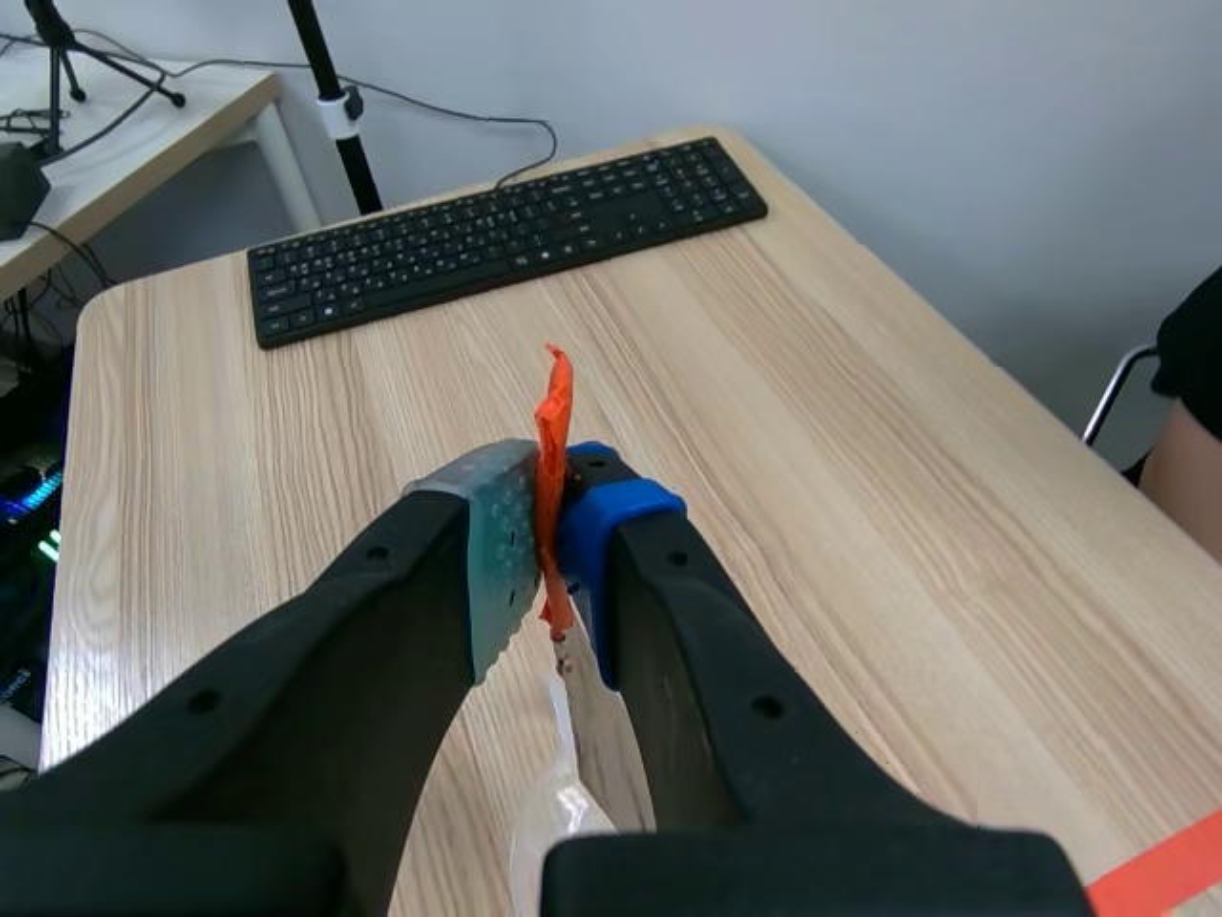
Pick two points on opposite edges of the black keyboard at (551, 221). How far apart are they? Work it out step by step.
True span ~ 41.9 cm
Endpoints: (253, 300), (740, 172)
Apparent span = sqrt((740 - 253)**2 + (300 - 172)**2) = 504 px
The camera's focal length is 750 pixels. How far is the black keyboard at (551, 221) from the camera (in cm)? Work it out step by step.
Distance = focal length * true span / apparent span = 750 * 41.9 / 504 = 62.4 cm
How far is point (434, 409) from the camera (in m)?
0.513
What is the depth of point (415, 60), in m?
0.786
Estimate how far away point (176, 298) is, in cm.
60.8
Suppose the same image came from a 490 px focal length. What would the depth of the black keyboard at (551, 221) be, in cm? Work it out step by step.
Distance = focal length * true span / apparent span = 490 * 41.9 / 504 = 40.7 cm
